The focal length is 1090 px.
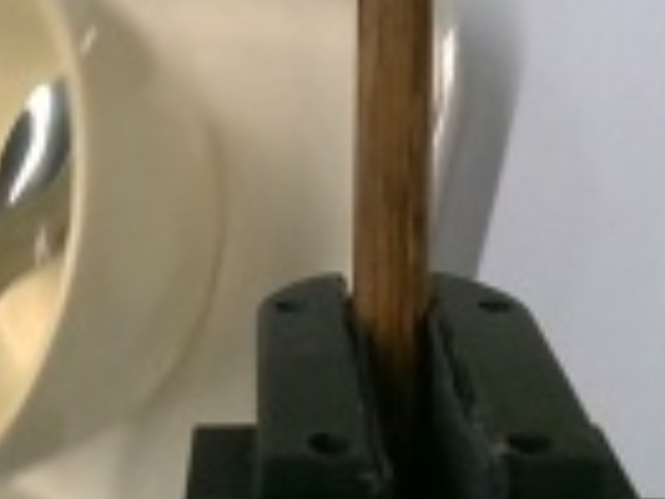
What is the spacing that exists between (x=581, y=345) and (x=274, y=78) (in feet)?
0.294

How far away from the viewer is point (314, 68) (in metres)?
0.235

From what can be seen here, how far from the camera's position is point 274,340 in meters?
0.100

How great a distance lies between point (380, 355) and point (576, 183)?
11.0 cm

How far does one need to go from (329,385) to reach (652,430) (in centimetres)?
11.6

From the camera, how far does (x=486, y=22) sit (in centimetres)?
21.5

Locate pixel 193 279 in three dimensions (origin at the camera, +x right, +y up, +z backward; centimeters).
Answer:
(-2.8, -0.6, -22.0)

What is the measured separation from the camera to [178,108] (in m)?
0.217

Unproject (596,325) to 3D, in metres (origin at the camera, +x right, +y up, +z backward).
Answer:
(0.047, -0.014, -0.197)

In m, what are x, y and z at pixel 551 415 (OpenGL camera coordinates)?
(0.017, -0.013, -0.084)

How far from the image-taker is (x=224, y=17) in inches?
9.89

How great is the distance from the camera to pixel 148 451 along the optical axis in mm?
253

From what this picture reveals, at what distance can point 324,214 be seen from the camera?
9.00 inches

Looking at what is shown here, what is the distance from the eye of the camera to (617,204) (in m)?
0.197

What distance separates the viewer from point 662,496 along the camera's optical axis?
0.616 feet

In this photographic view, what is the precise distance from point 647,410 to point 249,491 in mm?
120

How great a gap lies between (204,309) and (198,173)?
0.034 m

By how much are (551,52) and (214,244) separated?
0.256 ft
